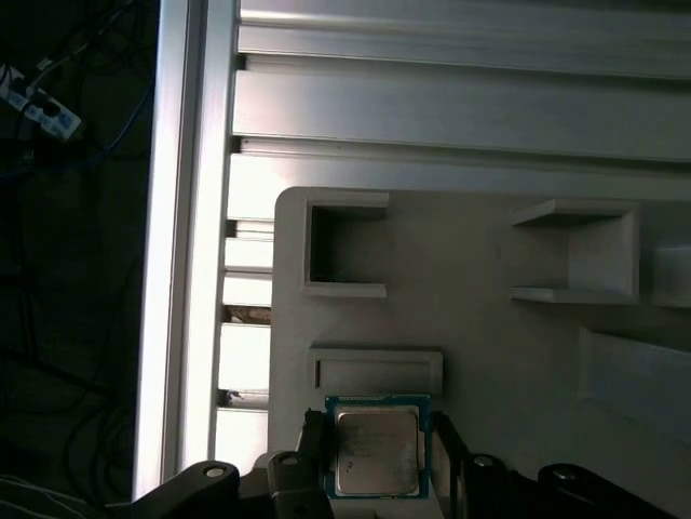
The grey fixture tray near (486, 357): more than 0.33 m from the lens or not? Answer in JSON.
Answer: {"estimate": false}
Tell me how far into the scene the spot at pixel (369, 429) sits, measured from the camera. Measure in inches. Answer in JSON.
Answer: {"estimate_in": 5.9}
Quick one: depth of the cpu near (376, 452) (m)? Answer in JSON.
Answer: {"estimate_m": 0.149}
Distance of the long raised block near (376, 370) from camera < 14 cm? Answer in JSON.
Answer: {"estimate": false}
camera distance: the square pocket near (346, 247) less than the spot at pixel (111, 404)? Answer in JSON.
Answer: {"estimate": true}
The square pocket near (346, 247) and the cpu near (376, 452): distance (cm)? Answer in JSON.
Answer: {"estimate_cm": 8.7}
